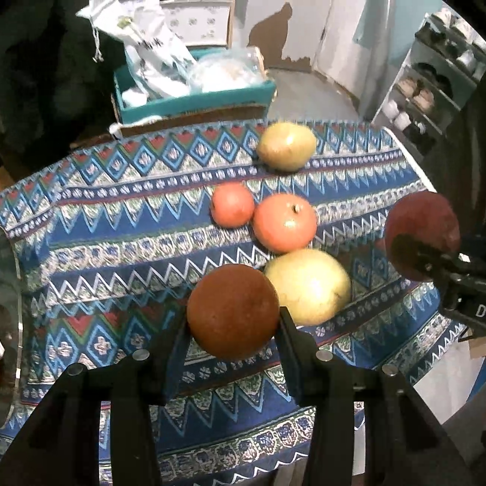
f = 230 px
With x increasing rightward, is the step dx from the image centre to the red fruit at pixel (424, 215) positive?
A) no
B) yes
B) yes
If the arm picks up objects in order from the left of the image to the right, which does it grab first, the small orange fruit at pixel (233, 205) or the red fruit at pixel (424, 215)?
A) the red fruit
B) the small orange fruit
B) the small orange fruit
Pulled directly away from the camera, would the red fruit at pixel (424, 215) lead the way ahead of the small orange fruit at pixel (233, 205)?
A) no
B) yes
A) no
